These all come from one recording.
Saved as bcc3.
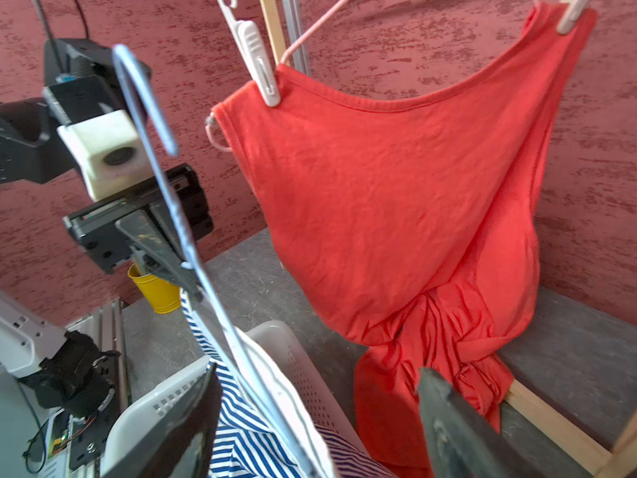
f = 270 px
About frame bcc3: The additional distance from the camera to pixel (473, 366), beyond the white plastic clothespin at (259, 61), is 18 centimeters.
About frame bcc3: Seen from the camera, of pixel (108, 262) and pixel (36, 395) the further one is pixel (36, 395).
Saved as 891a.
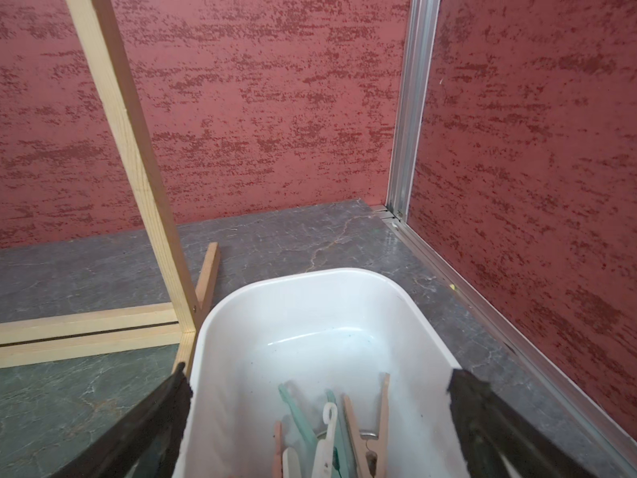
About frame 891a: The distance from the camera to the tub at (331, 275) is 25 centimeters.
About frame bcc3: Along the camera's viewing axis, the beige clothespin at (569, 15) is 26 centimeters out.
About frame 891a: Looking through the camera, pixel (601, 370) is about 26 centimeters away.
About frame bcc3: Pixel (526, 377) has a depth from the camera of 41 centimeters.
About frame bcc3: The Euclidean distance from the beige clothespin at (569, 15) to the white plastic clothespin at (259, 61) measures 30 centimeters.
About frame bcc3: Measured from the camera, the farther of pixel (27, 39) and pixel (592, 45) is pixel (27, 39).
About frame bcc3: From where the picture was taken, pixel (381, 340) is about 44 centimeters away.
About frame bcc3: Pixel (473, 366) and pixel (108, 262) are 46 centimeters apart.
